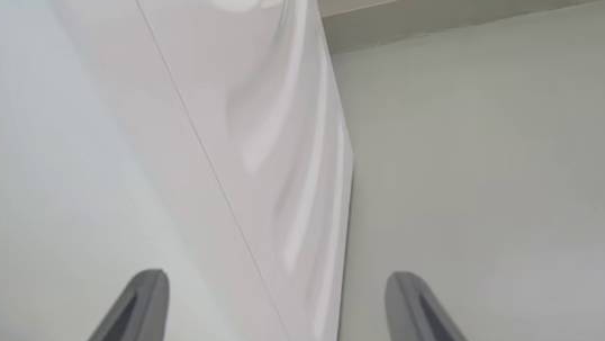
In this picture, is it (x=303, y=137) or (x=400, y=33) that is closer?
(x=303, y=137)

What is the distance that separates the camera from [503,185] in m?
0.696

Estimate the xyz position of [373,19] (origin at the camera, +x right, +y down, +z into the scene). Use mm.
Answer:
(126, -269, 1054)

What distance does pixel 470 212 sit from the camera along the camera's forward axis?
67.2 cm

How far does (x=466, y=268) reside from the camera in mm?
603

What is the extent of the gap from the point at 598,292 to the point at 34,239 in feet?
1.639

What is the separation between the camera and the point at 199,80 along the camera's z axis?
31.2cm

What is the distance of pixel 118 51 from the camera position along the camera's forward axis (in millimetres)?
238

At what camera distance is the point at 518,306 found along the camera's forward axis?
54.5 centimetres

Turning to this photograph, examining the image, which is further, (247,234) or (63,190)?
(247,234)

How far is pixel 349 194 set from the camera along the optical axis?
740 millimetres

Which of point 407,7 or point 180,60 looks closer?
point 180,60

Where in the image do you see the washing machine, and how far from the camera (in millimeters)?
[81,75], 220 millimeters

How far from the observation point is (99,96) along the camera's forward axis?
0.226 m

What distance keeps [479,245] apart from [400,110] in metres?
0.326

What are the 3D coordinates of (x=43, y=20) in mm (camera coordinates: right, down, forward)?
(-97, -56, 207)

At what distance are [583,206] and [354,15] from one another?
0.573 m

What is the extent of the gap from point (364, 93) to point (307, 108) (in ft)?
1.409
